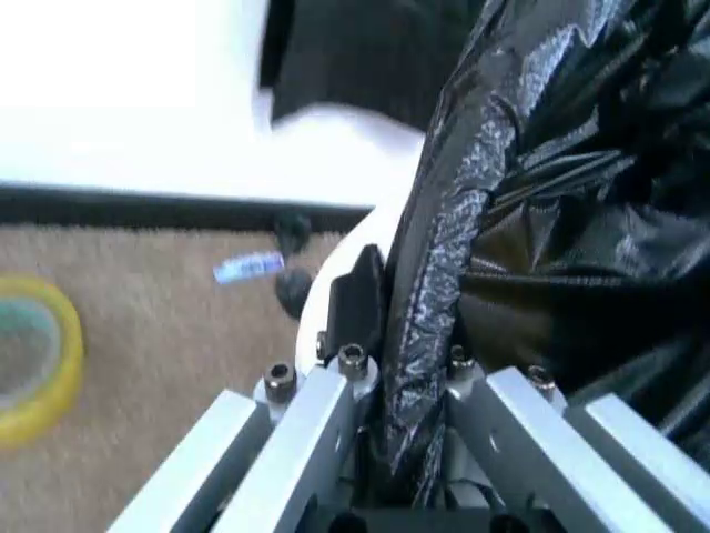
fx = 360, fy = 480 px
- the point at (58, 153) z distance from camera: 384 mm.
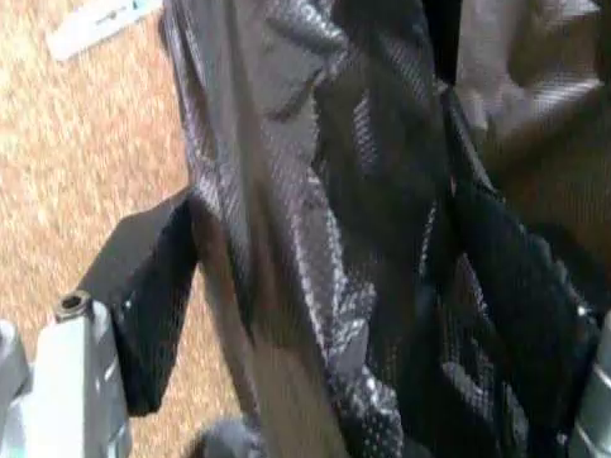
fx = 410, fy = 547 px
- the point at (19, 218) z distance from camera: 298 mm.
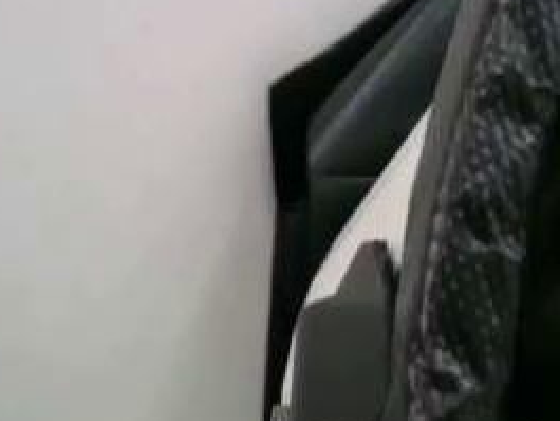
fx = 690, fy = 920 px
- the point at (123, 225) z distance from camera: 378 mm.
